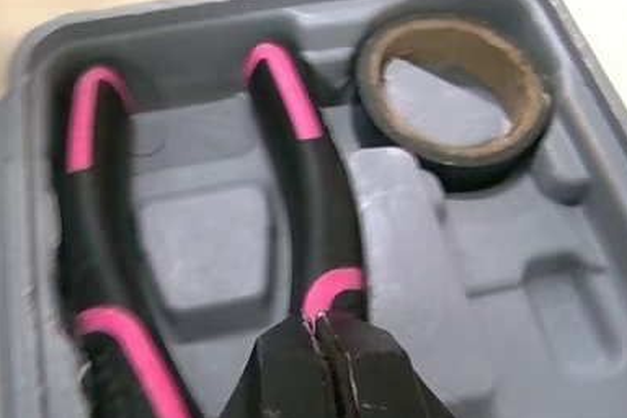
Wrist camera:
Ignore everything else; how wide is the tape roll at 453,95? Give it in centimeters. 4.1 cm
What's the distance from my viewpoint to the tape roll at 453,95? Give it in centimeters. 13.4 cm
